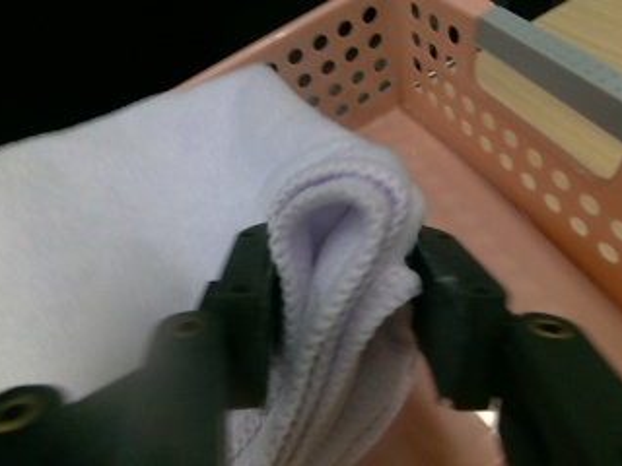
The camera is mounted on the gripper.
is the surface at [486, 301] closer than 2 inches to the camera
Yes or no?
no
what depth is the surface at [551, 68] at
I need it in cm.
15.7 centimetres
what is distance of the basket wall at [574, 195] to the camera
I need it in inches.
6.7 inches
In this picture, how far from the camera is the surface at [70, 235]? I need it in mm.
146 millimetres
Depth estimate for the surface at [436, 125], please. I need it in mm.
245 millimetres
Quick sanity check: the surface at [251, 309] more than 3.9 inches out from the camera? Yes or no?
no
